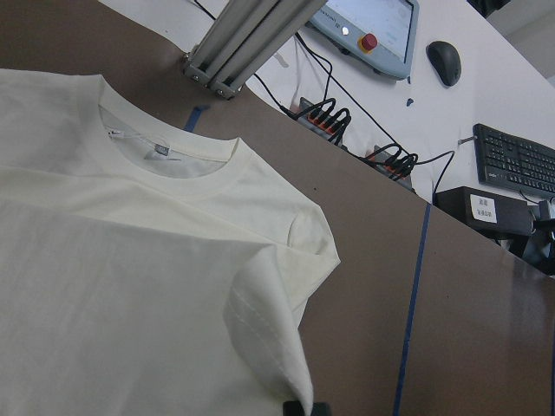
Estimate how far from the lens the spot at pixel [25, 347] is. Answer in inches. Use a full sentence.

The distance from the camera to the spot at pixel [25, 347] is 12.7 inches.

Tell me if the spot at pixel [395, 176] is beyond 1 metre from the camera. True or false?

False.

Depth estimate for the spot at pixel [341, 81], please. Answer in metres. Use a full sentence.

Seen from the camera, the spot at pixel [341, 81] lies at a depth of 0.753 metres.

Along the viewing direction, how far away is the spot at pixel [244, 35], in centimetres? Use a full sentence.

Seen from the camera, the spot at pixel [244, 35] lies at a depth of 40.0 centimetres.

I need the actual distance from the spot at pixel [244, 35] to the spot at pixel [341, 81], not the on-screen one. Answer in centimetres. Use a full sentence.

distance from the spot at pixel [244, 35] to the spot at pixel [341, 81] is roughly 39.0 centimetres

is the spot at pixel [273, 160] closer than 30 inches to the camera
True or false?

True.

